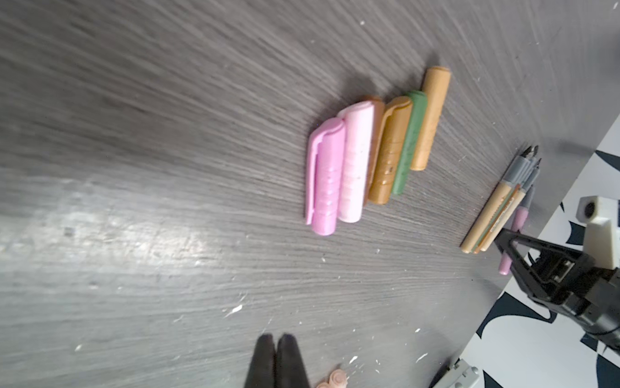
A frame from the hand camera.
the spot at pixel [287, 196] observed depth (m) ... 0.153
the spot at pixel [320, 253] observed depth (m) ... 0.195
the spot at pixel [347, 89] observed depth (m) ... 0.147
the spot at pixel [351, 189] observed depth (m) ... 0.156
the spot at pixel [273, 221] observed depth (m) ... 0.154
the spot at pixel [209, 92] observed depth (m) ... 0.104
